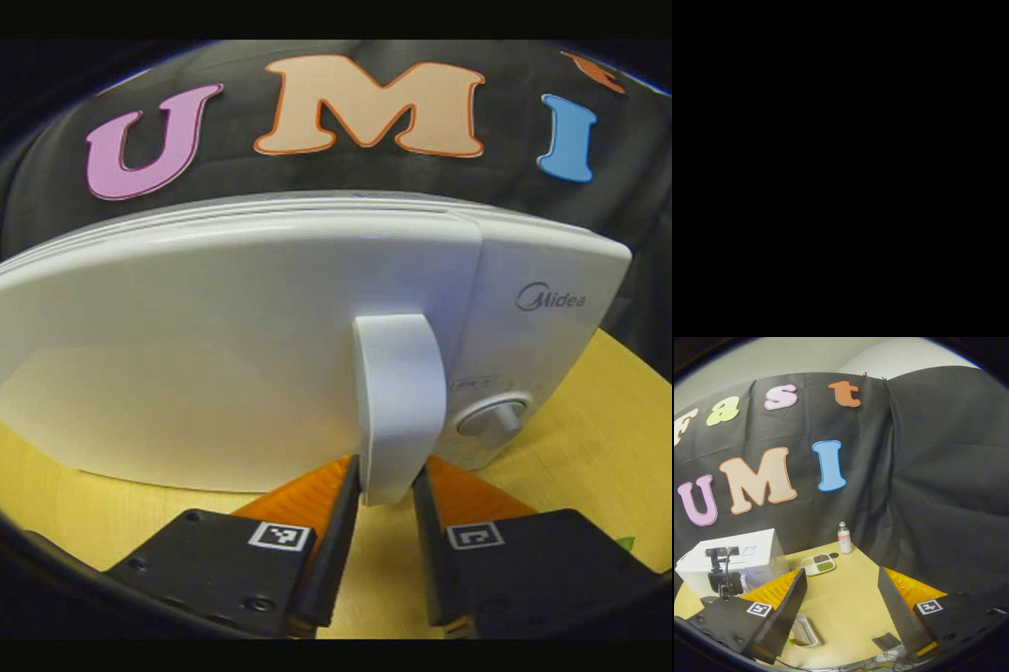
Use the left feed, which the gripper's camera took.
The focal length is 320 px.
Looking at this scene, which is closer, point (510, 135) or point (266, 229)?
point (266, 229)

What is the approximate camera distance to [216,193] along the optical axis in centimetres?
42.3

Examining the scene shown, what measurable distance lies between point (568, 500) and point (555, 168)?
21.37 inches

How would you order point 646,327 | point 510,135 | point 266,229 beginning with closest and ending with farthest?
point 266,229, point 510,135, point 646,327

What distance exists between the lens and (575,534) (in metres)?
0.050

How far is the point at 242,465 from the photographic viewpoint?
0.163m

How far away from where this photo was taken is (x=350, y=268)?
88 mm

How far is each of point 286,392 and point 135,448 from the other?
12.8cm

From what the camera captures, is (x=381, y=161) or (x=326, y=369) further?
(x=381, y=161)

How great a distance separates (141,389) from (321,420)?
8.4 cm

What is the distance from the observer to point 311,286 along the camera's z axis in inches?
3.58

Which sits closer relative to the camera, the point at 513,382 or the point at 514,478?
the point at 513,382

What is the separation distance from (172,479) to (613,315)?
2.545 feet

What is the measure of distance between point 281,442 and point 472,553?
0.106 metres

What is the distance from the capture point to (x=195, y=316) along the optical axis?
0.097 metres

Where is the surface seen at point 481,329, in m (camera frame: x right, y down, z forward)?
(0.052, -0.003, 0.105)

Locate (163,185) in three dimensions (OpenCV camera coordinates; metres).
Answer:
(-0.298, -0.281, 0.407)

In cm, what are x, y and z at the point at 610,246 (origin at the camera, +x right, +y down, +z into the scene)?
(10.7, -4.3, 8.3)

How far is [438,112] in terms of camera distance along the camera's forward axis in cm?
34.0

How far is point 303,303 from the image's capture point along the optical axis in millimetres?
94

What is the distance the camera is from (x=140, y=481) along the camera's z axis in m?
0.192

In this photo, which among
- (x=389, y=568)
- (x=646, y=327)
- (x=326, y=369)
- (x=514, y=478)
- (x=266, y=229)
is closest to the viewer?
(x=266, y=229)

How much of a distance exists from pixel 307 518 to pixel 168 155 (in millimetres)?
562
